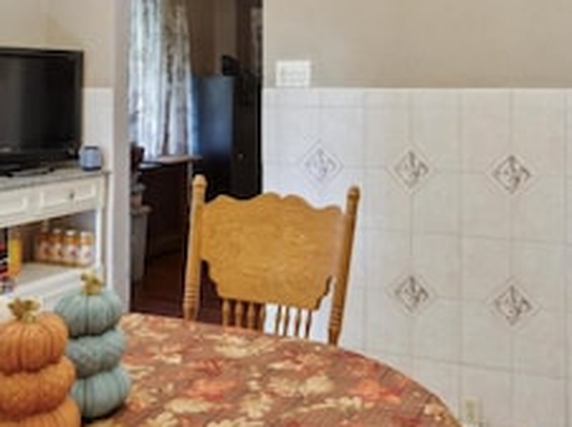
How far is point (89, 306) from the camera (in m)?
1.246
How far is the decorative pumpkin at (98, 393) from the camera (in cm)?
123.1
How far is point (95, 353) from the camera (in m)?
1.230
